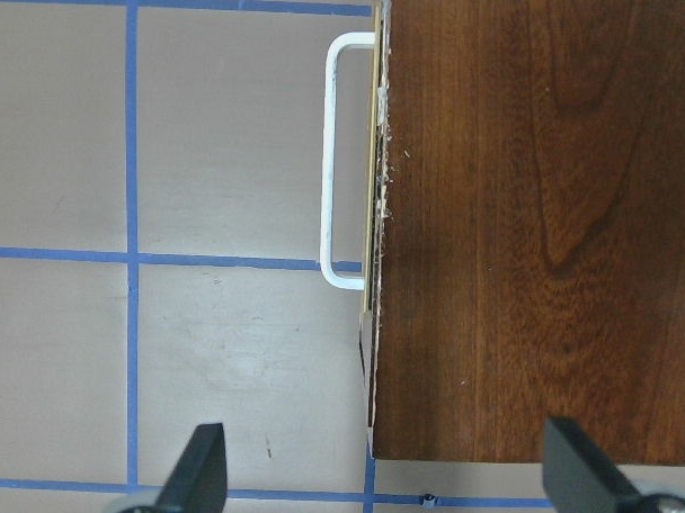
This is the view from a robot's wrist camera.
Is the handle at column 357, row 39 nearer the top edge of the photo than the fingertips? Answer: Yes.
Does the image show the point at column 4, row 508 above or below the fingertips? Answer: In the image, the point at column 4, row 508 is below the fingertips.
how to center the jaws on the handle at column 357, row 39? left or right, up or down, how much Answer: The in-plane displacement between the gripper axis and the handle at column 357, row 39 amounts to 0.1 inches left and 6.6 inches up.
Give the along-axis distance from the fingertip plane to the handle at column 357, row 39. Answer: Only counting the approach direction, the handle at column 357, row 39 is forward of the fingertip plane by 7.6 inches.
